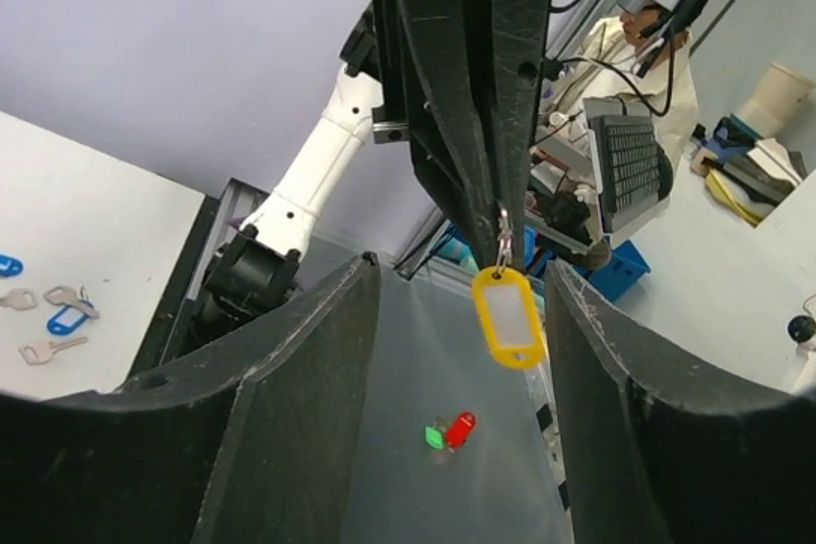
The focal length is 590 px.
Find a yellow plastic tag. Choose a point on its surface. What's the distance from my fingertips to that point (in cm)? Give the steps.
Where the fingertips would meet: at (457, 268), depth ≈ 14.9 cm
Yellow plastic tag: at (502, 295), depth ≈ 21.2 cm
Forward = object depth - fingertip depth = 21.2 - 14.9 = 6.3 cm
Right of the fingertips ≈ 1.4 cm
Down from the fingertips ≈ 1.7 cm
Distance = √(forward² + right² + down²) = √(6.3² + 1.4² + 1.7²) = 6.7 cm
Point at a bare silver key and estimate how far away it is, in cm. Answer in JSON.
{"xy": [24, 295], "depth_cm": 54.5}
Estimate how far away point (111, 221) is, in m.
0.675
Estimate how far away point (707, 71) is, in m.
3.536
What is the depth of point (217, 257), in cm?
56.7
